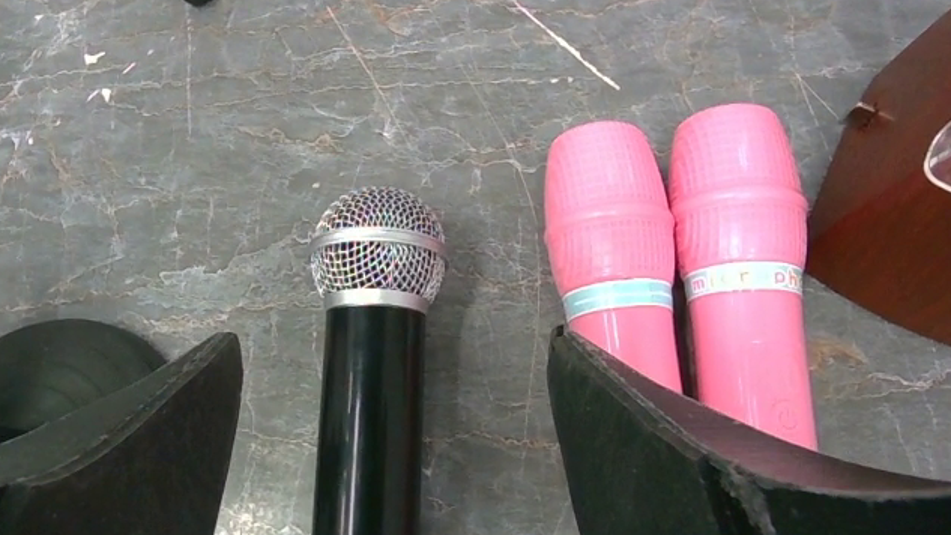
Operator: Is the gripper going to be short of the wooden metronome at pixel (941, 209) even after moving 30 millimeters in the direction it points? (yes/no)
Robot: Yes.
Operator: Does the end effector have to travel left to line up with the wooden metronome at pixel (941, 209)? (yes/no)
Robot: No.
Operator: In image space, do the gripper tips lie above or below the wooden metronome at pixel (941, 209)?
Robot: Below.
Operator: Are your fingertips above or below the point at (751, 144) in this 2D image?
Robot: Below.
